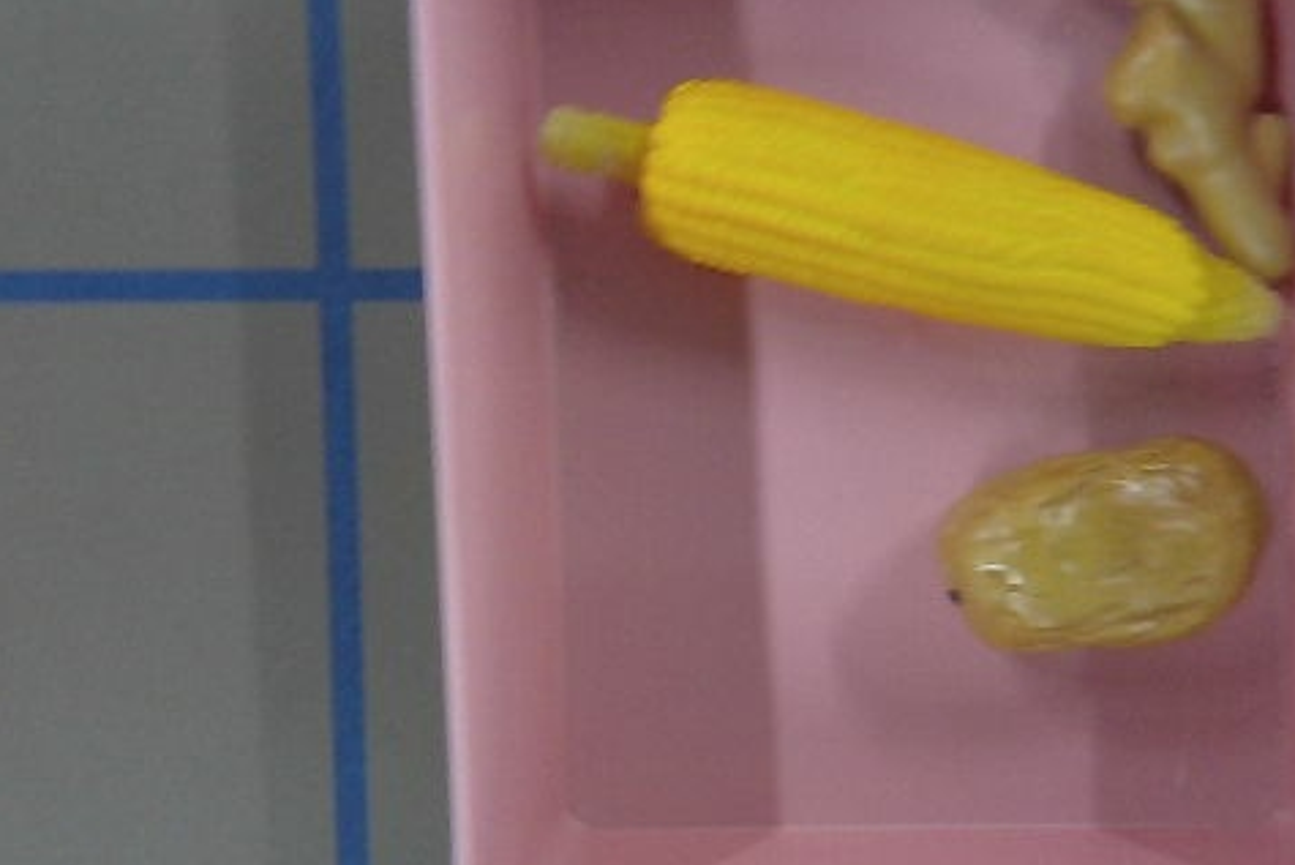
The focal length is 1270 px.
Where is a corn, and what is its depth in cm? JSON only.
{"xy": [936, 219], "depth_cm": 32.9}
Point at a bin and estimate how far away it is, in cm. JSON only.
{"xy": [783, 639], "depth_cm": 38.5}
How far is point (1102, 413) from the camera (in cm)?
38.3
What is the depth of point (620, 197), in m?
0.378
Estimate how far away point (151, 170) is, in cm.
38.1
